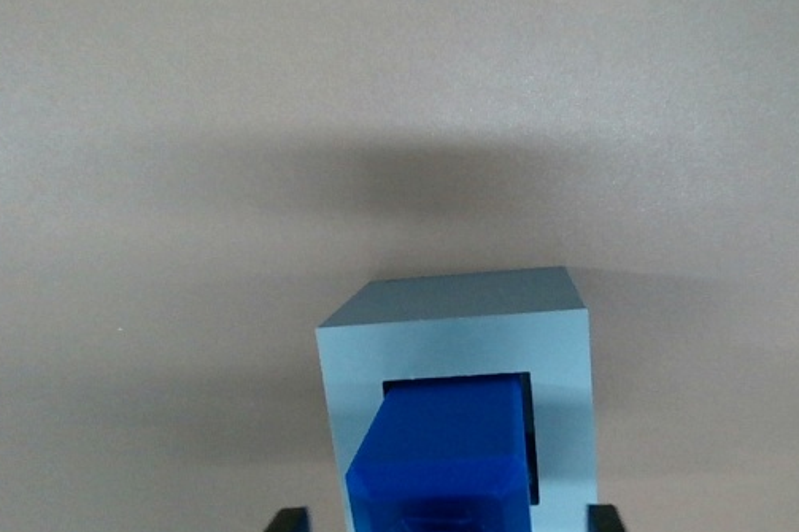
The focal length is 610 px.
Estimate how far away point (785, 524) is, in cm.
29.8
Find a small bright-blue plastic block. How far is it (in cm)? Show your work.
Location: (437, 477)
Edge pixels: (351, 509), (527, 498)
Span in pixels = √((527 − 351)² + (509 − 498)²) = 176 px
Real span ≈ 4.4 cm
Distance from the camera = focal length × real span ÷ span in pixels = 610 × 4.4 ÷ 176 = 15.2 cm
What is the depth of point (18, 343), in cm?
28.9
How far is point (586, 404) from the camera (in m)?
0.21
